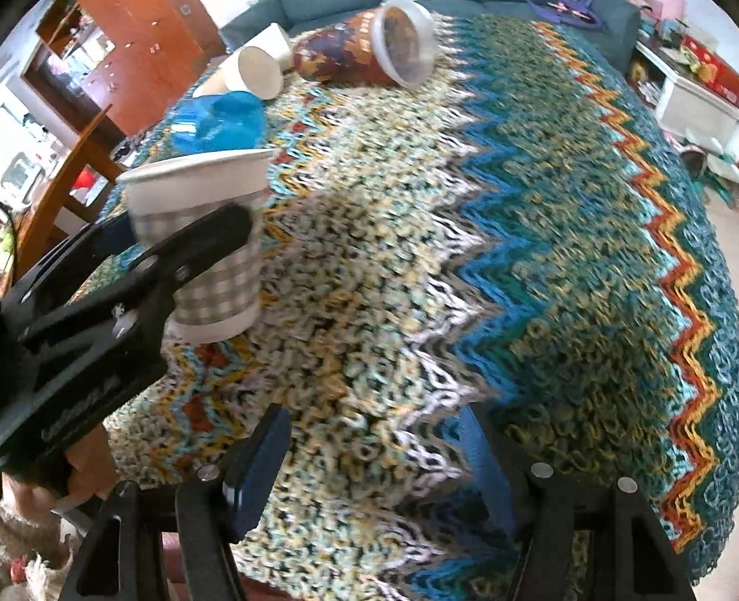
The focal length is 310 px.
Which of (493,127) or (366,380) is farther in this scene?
(493,127)

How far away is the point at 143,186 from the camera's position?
3.68 inches

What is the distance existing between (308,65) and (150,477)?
35.2 centimetres

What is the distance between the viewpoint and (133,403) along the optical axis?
0.169m

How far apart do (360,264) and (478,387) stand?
0.281ft

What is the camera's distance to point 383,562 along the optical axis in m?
0.103

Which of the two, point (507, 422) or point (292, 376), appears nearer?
point (507, 422)

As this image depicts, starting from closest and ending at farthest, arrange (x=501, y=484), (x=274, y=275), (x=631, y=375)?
1. (x=501, y=484)
2. (x=631, y=375)
3. (x=274, y=275)

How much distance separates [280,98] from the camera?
27.5cm

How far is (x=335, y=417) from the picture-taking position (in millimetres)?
136

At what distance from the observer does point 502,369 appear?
0.417 feet

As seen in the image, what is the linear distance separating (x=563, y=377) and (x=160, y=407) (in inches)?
9.05

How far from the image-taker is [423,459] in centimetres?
12.0

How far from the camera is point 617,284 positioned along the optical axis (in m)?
0.125

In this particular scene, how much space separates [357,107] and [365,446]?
250 millimetres

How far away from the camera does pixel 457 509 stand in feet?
0.354

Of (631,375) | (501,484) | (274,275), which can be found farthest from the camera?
(274,275)

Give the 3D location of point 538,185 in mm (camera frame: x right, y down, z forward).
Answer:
(100, -71, 160)

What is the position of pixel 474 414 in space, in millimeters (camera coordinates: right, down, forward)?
(37, 39, 100)

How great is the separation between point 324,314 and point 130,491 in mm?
120

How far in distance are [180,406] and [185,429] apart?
0.60 inches

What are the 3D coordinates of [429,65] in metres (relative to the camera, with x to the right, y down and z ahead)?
(0.053, -0.220, 0.227)
